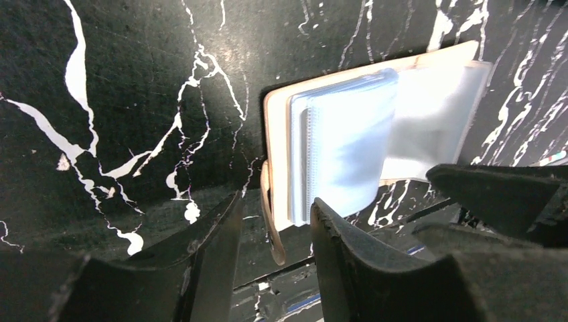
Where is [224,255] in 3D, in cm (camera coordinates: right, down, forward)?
(-1.8, 3.0, 9.5)

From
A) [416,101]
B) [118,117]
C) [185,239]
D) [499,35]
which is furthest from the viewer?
[499,35]

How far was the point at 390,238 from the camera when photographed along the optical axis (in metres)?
0.321

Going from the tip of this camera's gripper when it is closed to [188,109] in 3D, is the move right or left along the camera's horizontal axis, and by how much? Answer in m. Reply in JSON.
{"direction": "left", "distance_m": 0.038}

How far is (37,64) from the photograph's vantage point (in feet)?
0.314

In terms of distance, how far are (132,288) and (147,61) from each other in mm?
94

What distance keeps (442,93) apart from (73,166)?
0.674ft

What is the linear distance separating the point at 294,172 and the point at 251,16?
84 mm

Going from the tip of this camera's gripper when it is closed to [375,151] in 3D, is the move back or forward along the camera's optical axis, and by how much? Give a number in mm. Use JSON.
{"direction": "forward", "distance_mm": 39}

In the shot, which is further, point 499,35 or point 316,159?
point 499,35

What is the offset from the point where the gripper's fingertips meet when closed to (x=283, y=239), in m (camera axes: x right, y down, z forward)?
(0.006, 0.039, 0.069)

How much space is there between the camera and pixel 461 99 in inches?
7.12

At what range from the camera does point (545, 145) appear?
0.404 metres

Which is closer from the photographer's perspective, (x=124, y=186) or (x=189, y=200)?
(x=124, y=186)

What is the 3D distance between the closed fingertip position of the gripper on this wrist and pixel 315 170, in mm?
35

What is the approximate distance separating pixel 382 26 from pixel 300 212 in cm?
12.0

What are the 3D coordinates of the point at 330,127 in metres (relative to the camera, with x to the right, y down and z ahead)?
(0.028, -0.020, 0.158)

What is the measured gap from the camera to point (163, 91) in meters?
0.120

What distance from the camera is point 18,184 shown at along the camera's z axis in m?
0.112

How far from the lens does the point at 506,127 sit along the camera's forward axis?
307mm

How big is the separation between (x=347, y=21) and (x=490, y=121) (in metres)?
0.224

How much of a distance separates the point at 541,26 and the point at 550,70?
0.080 metres

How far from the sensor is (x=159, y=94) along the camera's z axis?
0.120 meters

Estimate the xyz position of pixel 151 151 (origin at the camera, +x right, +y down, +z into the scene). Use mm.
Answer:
(-58, -5, 132)

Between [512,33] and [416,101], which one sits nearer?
[416,101]

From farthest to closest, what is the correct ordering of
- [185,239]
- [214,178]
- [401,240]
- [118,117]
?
[401,240] → [214,178] → [118,117] → [185,239]

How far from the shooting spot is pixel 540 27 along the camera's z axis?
9.09 inches
